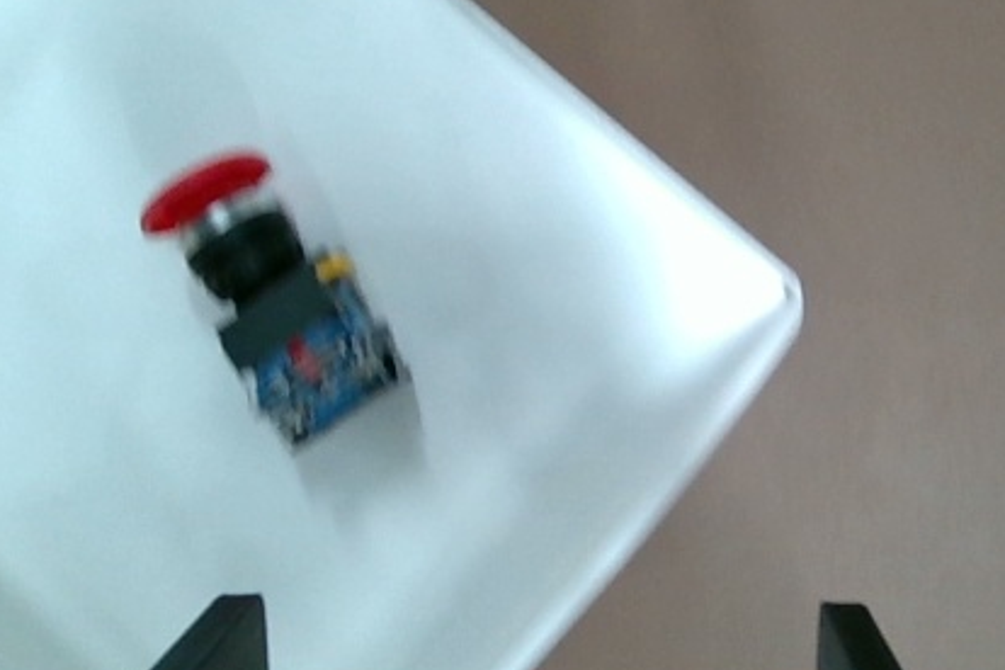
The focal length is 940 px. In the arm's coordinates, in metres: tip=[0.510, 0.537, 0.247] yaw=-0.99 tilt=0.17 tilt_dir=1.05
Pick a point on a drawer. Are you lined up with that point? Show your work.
Drawer: at (49, 15)
Where the gripper would land: (598, 512)
Offset right in the image ≈ -0.169 m
Offset up in the image ≈ 0.148 m
Image right, in the arm's axes = (cos(yaw), sin(yaw)) = (cos(-0.99), sin(-0.99)) = (0.549, -0.836)
Image up, in the arm's axes = (-sin(yaw), cos(yaw)) = (0.836, 0.549)
Move = offset right × image right + offset up × image up = -0.169 × (0.549, -0.836) + 0.148 × (0.836, 0.549) = (0.031, 0.223) m
Goal = tip + move = (0.510, 0.537) + (0.031, 0.223) = (0.541, 0.760) m
Distance to move = √(0.031² + 0.223²) = 0.225 m
Lined up (within 0.02 m)? 0.225 ≥ 0.02, so no
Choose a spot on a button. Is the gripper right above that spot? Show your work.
Button: at (273, 307)
Where the gripper would land: (598, 512)
Offset right in the image ≈ -0.086 m
Offset up in the image ≈ 0.058 m
Image right, in the arm's axes = (cos(yaw), sin(yaw)) = (cos(-0.99), sin(-0.99)) = (0.549, -0.836)
Image up, in the arm's axes = (-sin(yaw), cos(yaw)) = (0.836, 0.549)
Move = offset right × image right + offset up × image up = -0.086 × (0.549, -0.836) + 0.058 × (0.836, 0.549) = (0.001, 0.104) m
Goal = tip + move = (0.510, 0.537) + (0.001, 0.104) = (0.511, 0.641) m
Distance to move = √(0.001² + 0.104²) = 0.104 m
Lined up (within 0.02 m)? 0.104 ≥ 0.02, so no
